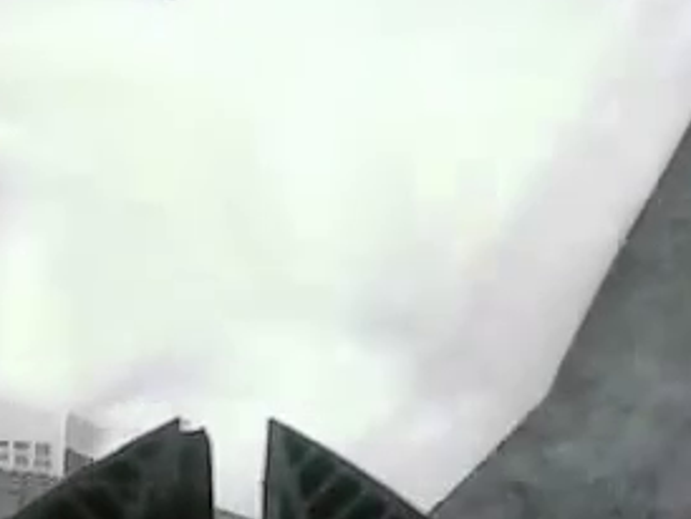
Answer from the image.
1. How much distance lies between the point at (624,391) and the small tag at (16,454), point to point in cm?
about 10.5 centimeters
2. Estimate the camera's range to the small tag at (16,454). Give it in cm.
about 19.5 centimeters
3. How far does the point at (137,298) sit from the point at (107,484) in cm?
about 6.9 centimeters
